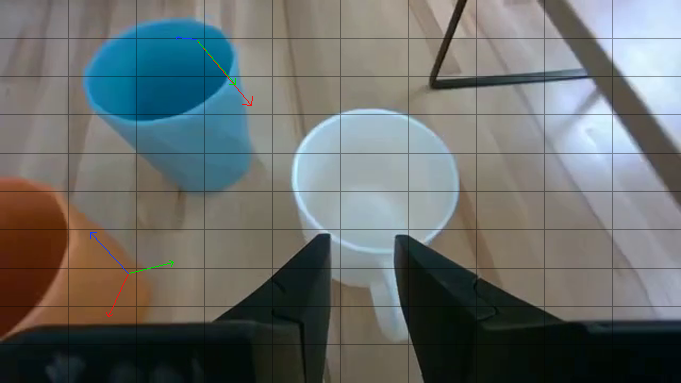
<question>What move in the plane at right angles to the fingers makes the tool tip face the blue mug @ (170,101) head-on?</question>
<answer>left by 0.137 metres and up by 0.028 metres</answer>
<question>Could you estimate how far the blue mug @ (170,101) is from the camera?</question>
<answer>0.258 metres</answer>
